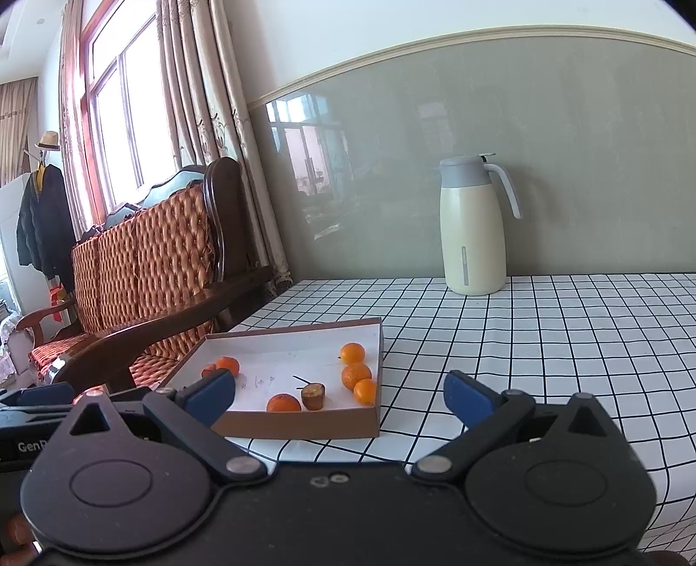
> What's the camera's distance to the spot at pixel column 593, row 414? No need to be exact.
0.07 m
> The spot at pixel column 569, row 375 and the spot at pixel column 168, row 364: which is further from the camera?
The spot at pixel column 168, row 364
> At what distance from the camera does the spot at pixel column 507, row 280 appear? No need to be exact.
0.65 m
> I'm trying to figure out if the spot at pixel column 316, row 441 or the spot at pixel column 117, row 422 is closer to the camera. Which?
The spot at pixel column 117, row 422
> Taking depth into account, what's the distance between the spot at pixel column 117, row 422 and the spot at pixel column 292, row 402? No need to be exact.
0.33 m
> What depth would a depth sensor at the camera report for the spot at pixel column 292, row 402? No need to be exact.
0.38 m
